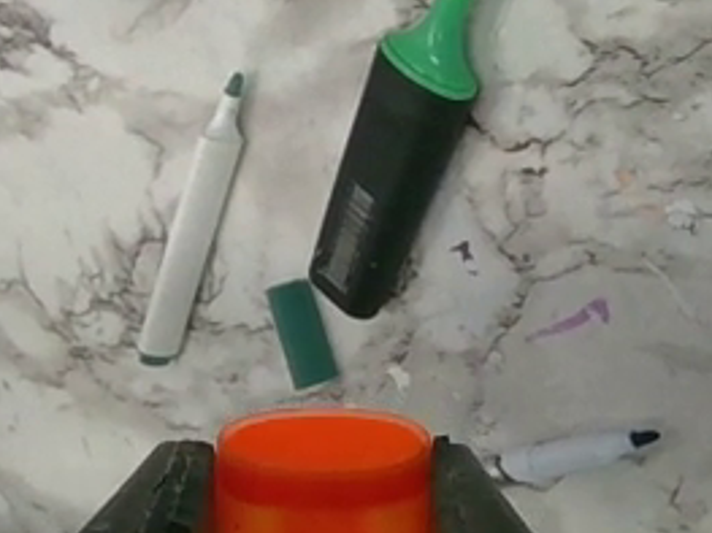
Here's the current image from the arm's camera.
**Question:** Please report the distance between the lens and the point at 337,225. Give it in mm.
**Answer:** 307 millimetres

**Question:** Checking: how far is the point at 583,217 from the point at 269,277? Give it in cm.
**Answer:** 11.3 centimetres

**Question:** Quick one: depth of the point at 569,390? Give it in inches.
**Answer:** 11.3 inches

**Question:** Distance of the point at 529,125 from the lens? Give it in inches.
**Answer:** 10.8 inches

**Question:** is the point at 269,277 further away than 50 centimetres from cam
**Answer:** No

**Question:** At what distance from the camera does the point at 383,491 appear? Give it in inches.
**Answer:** 5.5 inches

